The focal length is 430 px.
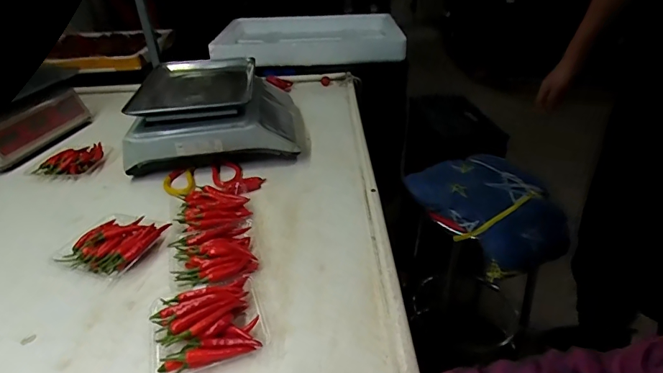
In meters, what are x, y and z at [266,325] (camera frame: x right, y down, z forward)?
(-0.076, 0.161, 0.497)

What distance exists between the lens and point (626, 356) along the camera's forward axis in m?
0.275

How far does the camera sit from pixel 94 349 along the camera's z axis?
0.502 meters

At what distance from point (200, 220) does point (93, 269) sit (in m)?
0.159

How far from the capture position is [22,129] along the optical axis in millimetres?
1008

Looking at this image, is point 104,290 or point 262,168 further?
point 262,168

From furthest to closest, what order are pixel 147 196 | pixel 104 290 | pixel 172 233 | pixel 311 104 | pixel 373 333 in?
pixel 311 104 → pixel 147 196 → pixel 172 233 → pixel 104 290 → pixel 373 333

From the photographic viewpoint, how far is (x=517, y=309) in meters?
1.474

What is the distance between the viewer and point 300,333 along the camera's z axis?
0.499 m

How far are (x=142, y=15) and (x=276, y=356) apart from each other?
119.1 cm

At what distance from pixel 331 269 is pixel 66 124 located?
0.875 metres

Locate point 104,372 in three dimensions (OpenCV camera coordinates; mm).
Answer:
(-249, 204, 470)

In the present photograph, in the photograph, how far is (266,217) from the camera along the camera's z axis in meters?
0.717

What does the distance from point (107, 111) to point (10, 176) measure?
0.315m

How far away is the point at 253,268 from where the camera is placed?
59.7 centimetres

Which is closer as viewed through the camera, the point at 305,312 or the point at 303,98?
the point at 305,312

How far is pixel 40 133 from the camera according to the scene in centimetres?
103.9

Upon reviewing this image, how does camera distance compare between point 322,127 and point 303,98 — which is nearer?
point 322,127

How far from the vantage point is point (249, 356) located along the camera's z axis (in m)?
0.478

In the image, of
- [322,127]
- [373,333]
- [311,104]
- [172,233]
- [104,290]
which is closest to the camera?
[373,333]

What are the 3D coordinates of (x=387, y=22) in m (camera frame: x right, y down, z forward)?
(0.215, -0.623, 1.627)

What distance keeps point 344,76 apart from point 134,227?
2.860ft

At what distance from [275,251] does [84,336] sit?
0.847 ft
